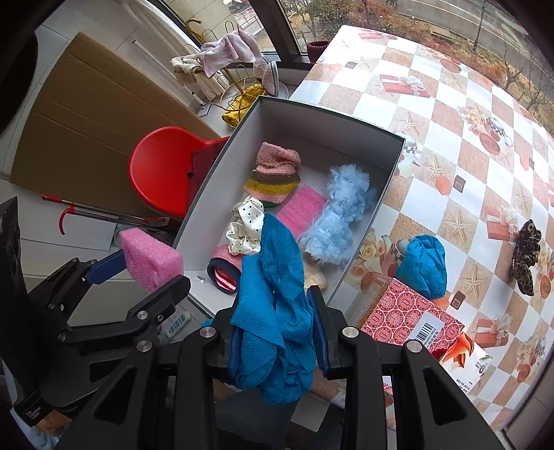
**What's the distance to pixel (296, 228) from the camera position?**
29.2 centimetres

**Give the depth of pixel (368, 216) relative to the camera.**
28.1 centimetres

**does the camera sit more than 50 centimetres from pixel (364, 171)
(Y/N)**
N

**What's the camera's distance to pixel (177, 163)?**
66.2 centimetres

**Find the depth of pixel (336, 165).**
30.5 centimetres

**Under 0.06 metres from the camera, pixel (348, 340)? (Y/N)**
N

